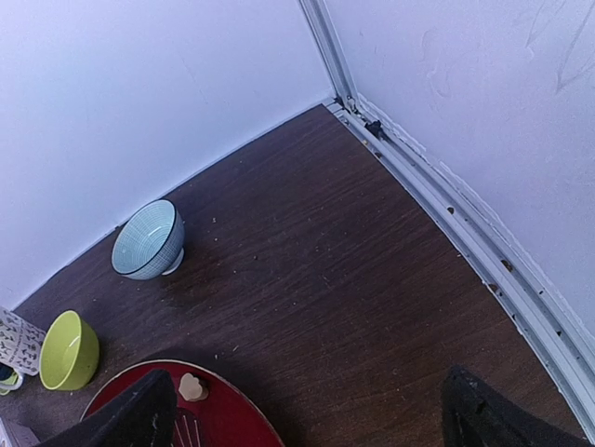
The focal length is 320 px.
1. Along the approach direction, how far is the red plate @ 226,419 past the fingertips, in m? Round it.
Around 0.08 metres to go.
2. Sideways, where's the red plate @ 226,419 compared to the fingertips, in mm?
Roughly 69 millimetres left.
